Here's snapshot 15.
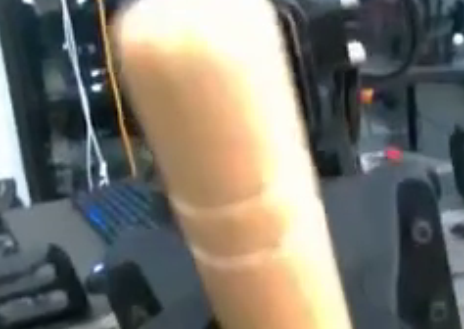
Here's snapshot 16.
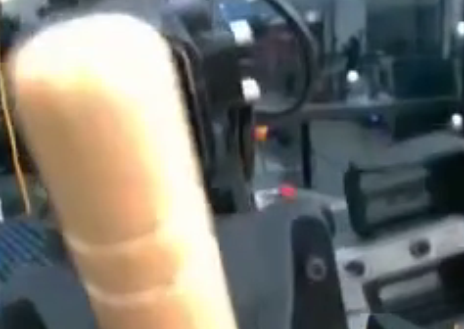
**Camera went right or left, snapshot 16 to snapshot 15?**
left

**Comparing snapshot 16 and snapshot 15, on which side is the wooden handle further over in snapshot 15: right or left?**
right

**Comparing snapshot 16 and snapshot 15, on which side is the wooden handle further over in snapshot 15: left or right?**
right

